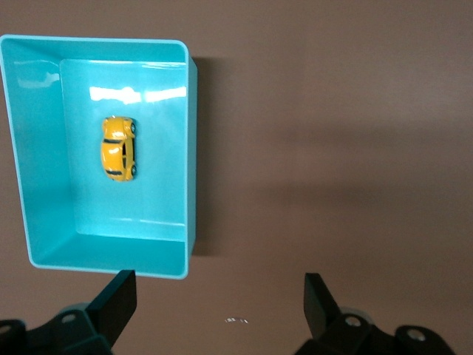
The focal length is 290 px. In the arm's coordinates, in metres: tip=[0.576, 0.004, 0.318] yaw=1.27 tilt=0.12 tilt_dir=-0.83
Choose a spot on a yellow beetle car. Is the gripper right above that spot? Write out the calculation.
Yellow beetle car: pixel (119, 129)
Spot straight below the gripper: (244, 180)
Gap right in the image: about -0.191 m
Gap up in the image: about 0.088 m
Image right, in the arm's axes = (cos(yaw), sin(yaw)) = (cos(1.27), sin(1.27)) = (0.296, 0.955)
Image up, in the arm's axes = (-sin(yaw), cos(yaw)) = (-0.955, 0.296)
Move = gap right * image right + gap up * image up = -0.191 * (0.296, 0.955) + 0.088 * (-0.955, 0.296) = (-0.141, -0.156) m
New position = tip + move = (0.576, 0.004) + (-0.141, -0.156) = (0.435, -0.152) m
Length of the move = sqrt((-0.141)^2 + (-0.156)^2) = 0.210 m
Lined up (within 0.02 m)? 0.210 >= 0.02, so no
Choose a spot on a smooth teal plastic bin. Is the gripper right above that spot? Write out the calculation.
Smooth teal plastic bin: pixel (89, 222)
Spot straight below the gripper: (244, 180)
Gap right in the image: about -0.280 m
Gap up in the image: about -0.075 m
Image right, in the arm's axes = (cos(yaw), sin(yaw)) = (cos(1.27), sin(1.27)) = (0.296, 0.955)
Image up, in the arm's axes = (-sin(yaw), cos(yaw)) = (-0.955, 0.296)
Move = gap right * image right + gap up * image up = -0.280 * (0.296, 0.955) + (-0.075) * (-0.955, 0.296) = (-0.011, -0.290) m
New position = tip + move = (0.576, 0.004) + (-0.011, -0.290) = (0.565, -0.286) m
Length of the move = sqrt((-0.011)^2 + (-0.290)^2) = 0.290 m
Lined up (within 0.02 m)? 0.290 >= 0.02, so no
